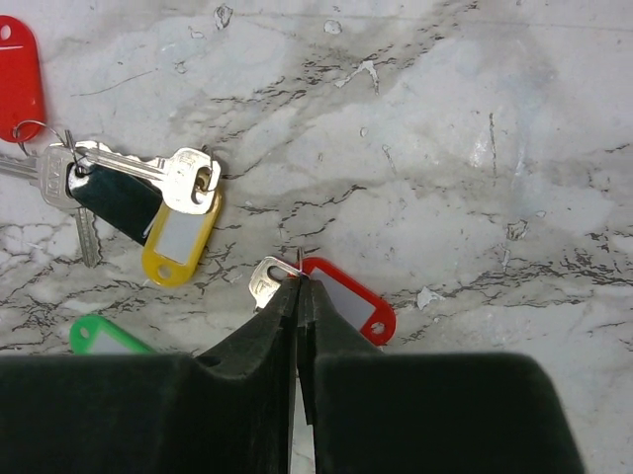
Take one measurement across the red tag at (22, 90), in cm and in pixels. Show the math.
Actual span: about 4.5 cm
Edges: (22, 23), (22, 140)
Apparent span = 140 - 23 = 117 px
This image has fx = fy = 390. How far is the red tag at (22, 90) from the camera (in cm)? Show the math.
Distance = focal length * actual span / apparent span = 390 * 4.5 / 117 = 15.0 cm
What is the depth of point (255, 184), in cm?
15.4
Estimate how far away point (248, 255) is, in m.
0.159
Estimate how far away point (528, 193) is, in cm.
14.5
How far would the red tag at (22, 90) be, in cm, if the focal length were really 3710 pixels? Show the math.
Distance = focal length * actual span / apparent span = 3710 * 4.5 / 117 = 142.7 cm
